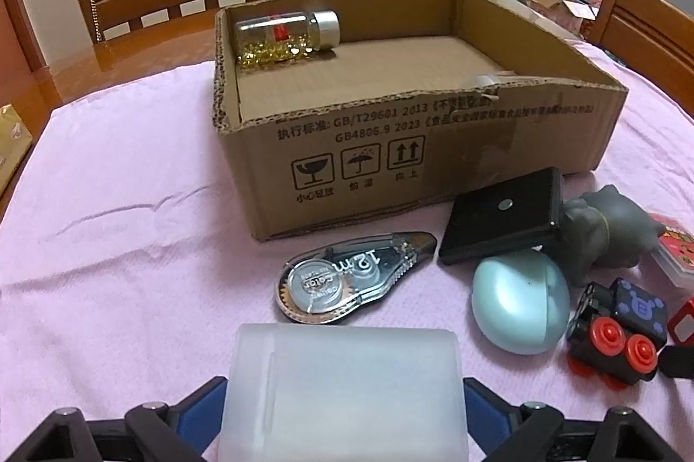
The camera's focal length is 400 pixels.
Need depth of the cardboard box at (369, 128) from the camera. I need it in cm. Leave out the unit. 17.3
How much distance separates the camera from the correction tape (cm)? Leave out the unit. 18.9
Tell me the actual length of the correction tape. I need it in cm. Leave out the unit. 8.4
